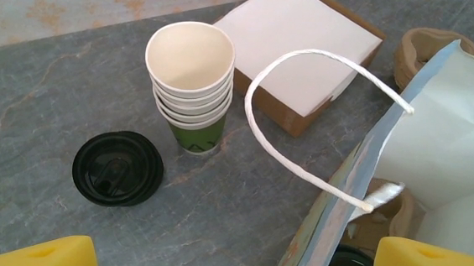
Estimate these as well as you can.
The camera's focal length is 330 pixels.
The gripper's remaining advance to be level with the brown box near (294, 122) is 34.2 cm.
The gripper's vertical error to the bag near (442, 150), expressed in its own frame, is 6.8 cm down.
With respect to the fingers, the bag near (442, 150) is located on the right.
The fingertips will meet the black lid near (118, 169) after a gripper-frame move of 14.0 cm to the left, 14.3 cm down and 26.5 cm forward.
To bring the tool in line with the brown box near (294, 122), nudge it right.
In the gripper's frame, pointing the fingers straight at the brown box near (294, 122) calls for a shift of 8.0 cm to the right and 11.5 cm down.
